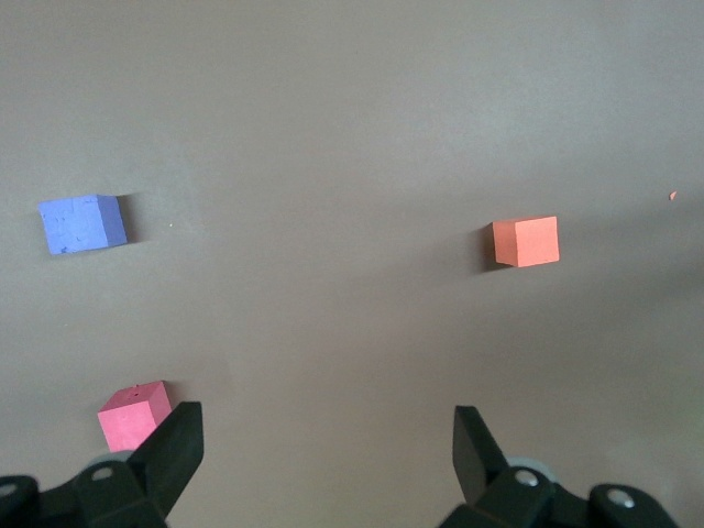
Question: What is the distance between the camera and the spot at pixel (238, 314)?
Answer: Around 56.7 cm.

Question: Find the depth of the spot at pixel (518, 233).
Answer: The depth is 54.8 cm.

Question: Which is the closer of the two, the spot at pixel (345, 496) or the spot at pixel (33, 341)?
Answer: The spot at pixel (33, 341) is nearer.

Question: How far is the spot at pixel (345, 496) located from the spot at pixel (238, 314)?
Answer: Just about 31.9 cm.

